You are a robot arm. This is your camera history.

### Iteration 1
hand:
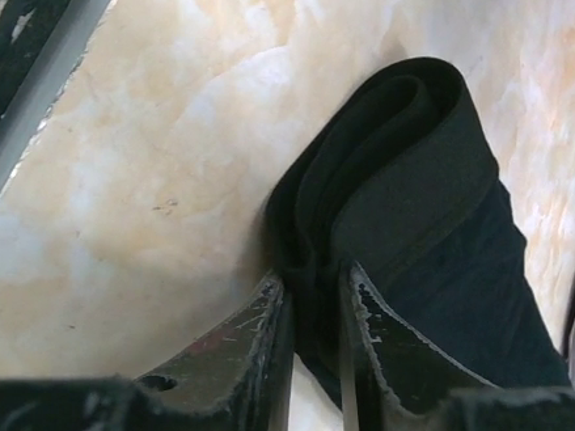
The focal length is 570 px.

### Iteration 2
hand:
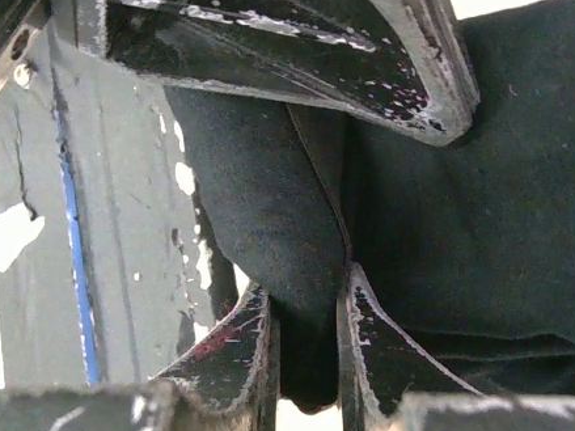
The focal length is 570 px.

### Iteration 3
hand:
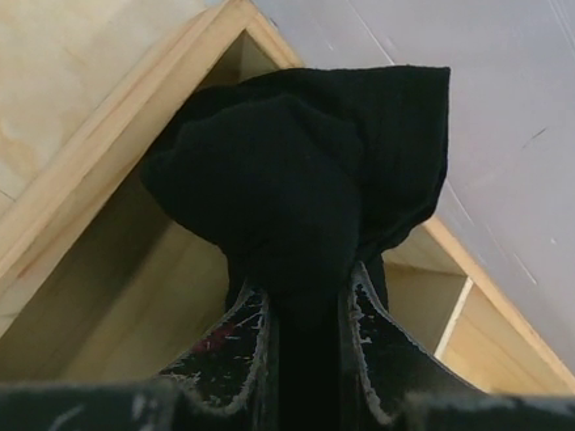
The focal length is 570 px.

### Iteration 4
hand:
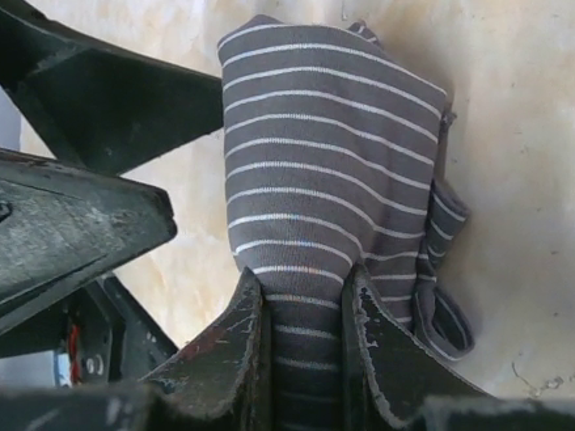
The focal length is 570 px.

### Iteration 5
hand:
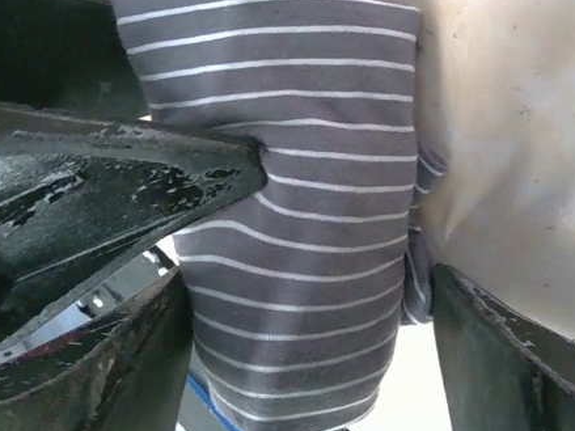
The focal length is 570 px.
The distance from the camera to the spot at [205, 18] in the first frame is 4.7 inches.
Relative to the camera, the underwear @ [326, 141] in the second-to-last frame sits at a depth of 5.2 inches.
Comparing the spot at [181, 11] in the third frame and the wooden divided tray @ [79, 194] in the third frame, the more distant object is the spot at [181, 11] in the third frame.
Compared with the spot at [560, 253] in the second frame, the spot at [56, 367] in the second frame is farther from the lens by 4.7 inches.
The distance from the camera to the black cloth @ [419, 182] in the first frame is 6.2 inches.
